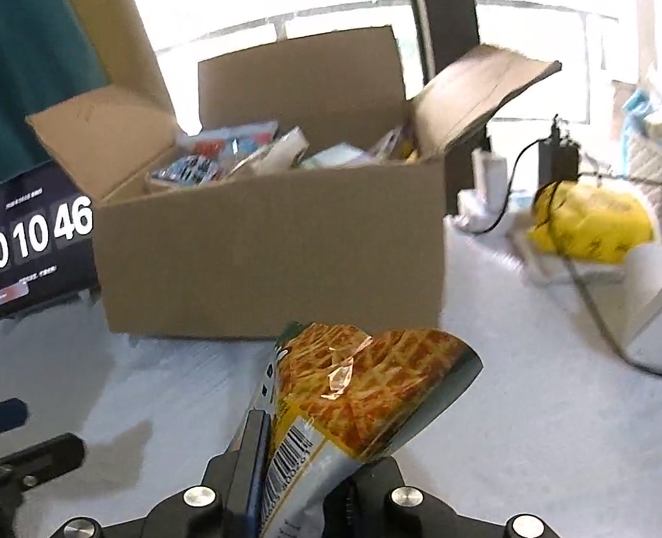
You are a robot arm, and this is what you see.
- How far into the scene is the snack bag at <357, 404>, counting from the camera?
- approximately 80 mm
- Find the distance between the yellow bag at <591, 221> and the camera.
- approximately 285 mm
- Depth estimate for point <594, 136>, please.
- approximately 1677 mm
